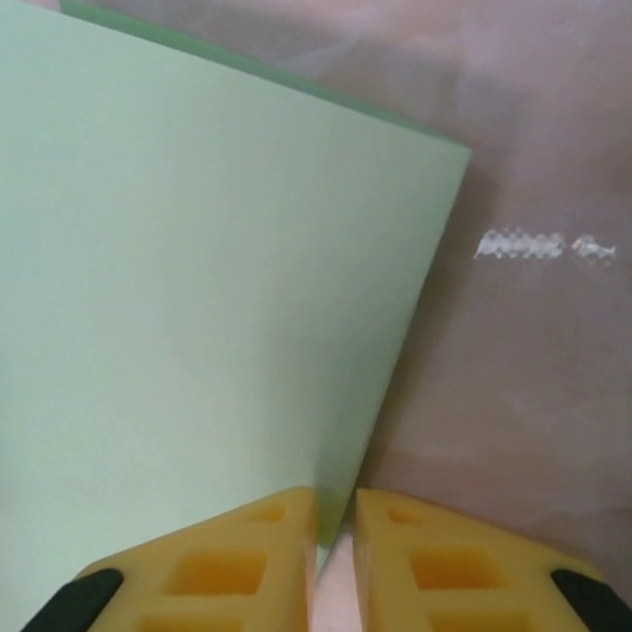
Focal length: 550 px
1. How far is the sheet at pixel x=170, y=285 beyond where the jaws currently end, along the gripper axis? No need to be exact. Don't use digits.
Three centimetres
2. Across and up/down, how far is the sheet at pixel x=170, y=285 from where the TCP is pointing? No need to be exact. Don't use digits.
Left: three centimetres, then up: three centimetres
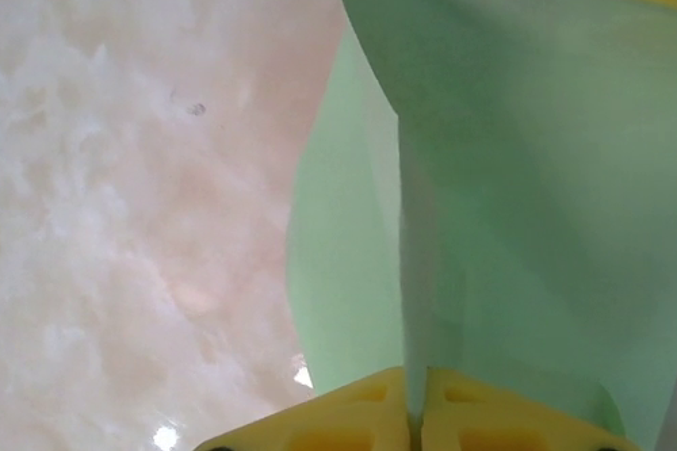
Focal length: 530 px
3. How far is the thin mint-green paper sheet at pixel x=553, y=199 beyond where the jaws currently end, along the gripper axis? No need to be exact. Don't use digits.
Two centimetres
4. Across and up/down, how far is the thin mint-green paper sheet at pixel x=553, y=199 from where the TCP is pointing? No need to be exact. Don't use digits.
Right: three centimetres, then up: three centimetres
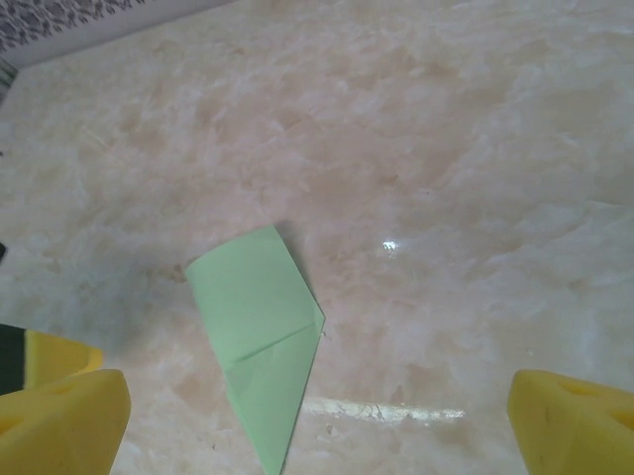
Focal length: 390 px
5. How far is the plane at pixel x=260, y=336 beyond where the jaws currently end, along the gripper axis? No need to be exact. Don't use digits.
Twenty centimetres
